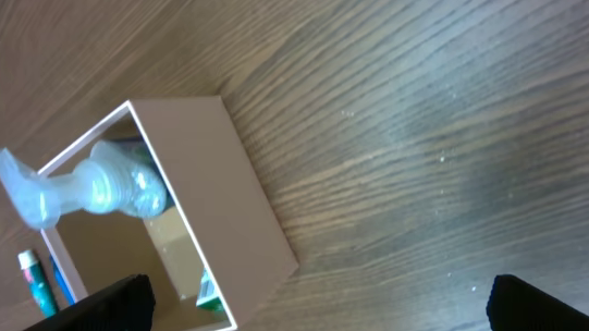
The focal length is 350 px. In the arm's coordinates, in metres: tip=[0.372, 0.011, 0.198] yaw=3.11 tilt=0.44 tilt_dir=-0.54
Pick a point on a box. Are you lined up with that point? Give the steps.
Box: pixel (218, 234)
Where the gripper would land: (417, 158)
Offset right in the image: about -0.137 m
Offset up in the image: about -0.058 m
Image right, in the arm's axes = (cos(yaw), sin(yaw)) = (cos(3.11), sin(3.11)) = (-1.000, 0.032)
Image up, in the arm's axes = (-sin(yaw), cos(yaw)) = (-0.032, -1.000)
Move = offset right * image right + offset up * image up = -0.137 * (-1.000, 0.032) + (-0.058) * (-0.032, -1.000) = (0.139, 0.054) m
Target = tip + move = (0.372, 0.011) + (0.139, 0.054) = (0.511, 0.065) m
Length of the move = sqrt(0.139^2 + 0.054^2) = 0.149 m
Lined up (within 0.02 m)? 0.149 >= 0.02, so no
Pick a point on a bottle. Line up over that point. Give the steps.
Bottle: pixel (112, 183)
Where the gripper would land: (417, 158)
Offset right in the image: about -0.199 m
Offset up in the image: about -0.014 m
Image right, in the arm's axes = (cos(yaw), sin(yaw)) = (cos(3.11), sin(3.11)) = (-1.000, 0.032)
Image up, in the arm's axes = (-sin(yaw), cos(yaw)) = (-0.032, -1.000)
Move = offset right * image right + offset up * image up = -0.199 * (-1.000, 0.032) + (-0.014) * (-0.032, -1.000) = (0.199, 0.008) m
Target = tip + move = (0.372, 0.011) + (0.199, 0.008) = (0.571, 0.019) m
Length of the move = sqrt(0.199^2 + 0.008^2) = 0.199 m
Lined up before the move (within 0.02 m)? 0.199 >= 0.02, so no
